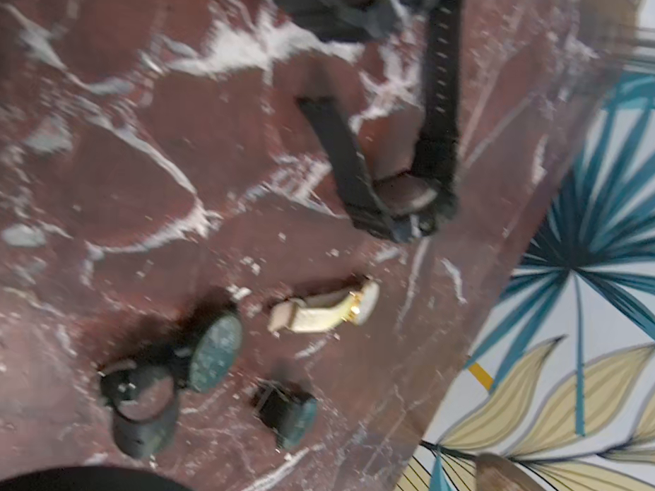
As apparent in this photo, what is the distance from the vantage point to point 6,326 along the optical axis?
14.4 cm

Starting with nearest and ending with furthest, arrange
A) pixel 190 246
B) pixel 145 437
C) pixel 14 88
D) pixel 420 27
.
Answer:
pixel 14 88 < pixel 145 437 < pixel 190 246 < pixel 420 27

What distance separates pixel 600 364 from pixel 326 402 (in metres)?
0.44

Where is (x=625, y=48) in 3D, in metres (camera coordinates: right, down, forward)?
(0.329, -0.210, 0.640)

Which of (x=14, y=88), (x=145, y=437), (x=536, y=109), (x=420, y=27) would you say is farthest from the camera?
(x=536, y=109)

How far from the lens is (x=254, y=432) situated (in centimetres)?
31.0

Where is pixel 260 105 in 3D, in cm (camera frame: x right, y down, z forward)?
(-3.0, -5.6, 20.4)

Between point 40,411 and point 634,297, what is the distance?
69.7cm

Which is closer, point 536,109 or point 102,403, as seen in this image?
point 102,403

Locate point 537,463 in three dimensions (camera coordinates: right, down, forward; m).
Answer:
(0.261, 0.266, 0.675)

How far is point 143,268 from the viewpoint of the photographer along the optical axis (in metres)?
0.18

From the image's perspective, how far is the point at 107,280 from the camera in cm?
17.1

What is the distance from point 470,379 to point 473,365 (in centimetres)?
1.8

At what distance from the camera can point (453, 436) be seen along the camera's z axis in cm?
72.6

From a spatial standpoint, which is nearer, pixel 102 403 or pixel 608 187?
pixel 102 403

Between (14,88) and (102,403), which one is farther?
(102,403)

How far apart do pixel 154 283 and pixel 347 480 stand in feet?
1.28

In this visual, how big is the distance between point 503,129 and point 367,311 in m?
0.20

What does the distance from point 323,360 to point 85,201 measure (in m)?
0.23

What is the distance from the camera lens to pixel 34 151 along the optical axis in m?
0.13

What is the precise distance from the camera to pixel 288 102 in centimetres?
21.8

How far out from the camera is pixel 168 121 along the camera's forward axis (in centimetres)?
16.9

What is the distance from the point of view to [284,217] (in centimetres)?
24.6
